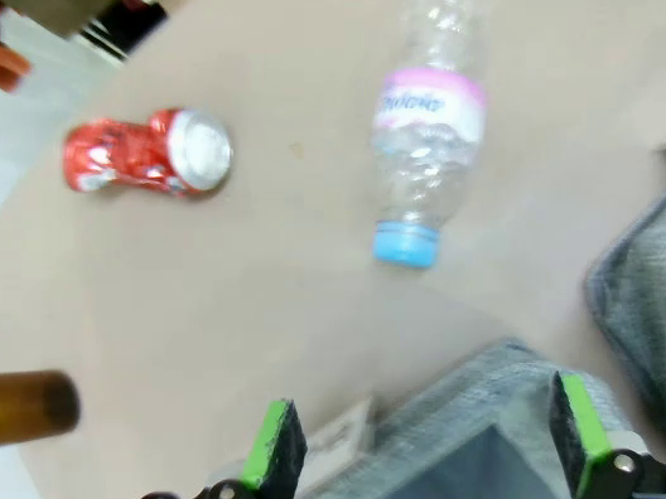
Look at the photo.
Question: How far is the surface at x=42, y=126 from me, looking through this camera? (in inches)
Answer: 44 in.

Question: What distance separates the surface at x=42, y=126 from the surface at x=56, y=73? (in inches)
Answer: 7 in.

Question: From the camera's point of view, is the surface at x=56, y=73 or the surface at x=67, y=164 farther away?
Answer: The surface at x=56, y=73.

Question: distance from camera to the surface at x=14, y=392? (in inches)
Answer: 10 in.

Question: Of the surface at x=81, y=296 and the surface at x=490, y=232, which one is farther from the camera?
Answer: The surface at x=81, y=296.

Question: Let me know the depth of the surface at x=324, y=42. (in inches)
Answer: 11 in.

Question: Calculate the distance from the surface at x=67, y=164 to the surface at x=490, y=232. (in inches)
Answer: 11 in.

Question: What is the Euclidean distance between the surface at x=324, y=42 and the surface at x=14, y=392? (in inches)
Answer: 13 in.

